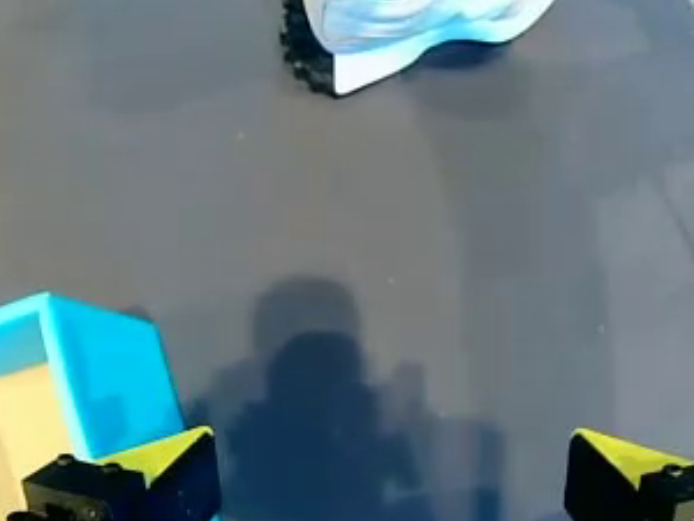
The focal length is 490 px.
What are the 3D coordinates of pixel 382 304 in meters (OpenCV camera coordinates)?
(0.025, 0.031, 0.338)

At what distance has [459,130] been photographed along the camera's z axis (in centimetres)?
36.8

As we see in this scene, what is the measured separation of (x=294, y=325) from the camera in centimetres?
33.3

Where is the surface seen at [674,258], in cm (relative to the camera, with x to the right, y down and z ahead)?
(28.3, -0.1, 35.7)

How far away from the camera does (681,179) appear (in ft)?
1.223

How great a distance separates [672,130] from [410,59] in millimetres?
264

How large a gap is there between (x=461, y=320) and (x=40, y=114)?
39.1cm

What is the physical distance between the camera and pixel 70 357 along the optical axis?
19.3cm

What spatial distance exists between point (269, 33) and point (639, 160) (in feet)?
1.125

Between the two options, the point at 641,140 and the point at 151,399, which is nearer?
the point at 151,399

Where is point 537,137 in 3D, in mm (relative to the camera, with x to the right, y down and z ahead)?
(155, -101, 371)

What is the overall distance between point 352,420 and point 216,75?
0.932ft

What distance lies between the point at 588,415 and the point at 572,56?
31.8 centimetres

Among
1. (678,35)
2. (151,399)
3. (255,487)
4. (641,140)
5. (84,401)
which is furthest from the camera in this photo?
(678,35)

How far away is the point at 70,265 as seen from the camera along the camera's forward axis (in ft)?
1.090

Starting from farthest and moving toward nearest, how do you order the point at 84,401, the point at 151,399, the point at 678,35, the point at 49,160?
the point at 678,35, the point at 49,160, the point at 151,399, the point at 84,401

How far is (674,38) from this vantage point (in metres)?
0.409

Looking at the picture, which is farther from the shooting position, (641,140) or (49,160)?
(641,140)

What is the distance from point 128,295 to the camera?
1.084 ft

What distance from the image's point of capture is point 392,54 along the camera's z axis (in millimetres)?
356

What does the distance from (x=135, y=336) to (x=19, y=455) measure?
0.160 m

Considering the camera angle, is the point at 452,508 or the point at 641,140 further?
the point at 641,140

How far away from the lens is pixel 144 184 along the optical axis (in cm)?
34.7
